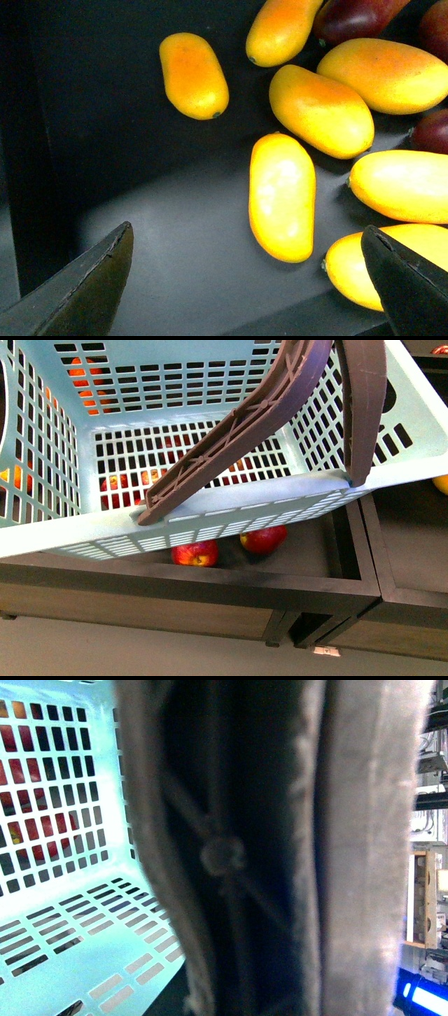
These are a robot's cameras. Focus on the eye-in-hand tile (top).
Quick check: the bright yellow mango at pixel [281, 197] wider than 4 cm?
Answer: Yes.
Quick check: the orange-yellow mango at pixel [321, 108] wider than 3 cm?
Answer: Yes.
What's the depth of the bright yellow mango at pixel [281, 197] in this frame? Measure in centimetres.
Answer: 23.7 cm.
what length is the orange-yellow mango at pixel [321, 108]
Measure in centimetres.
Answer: 11.4 cm.
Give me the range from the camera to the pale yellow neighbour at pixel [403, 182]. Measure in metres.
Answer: 0.221 m.
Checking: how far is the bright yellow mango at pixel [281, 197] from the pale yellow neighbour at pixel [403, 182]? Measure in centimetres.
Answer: 9.7 cm.
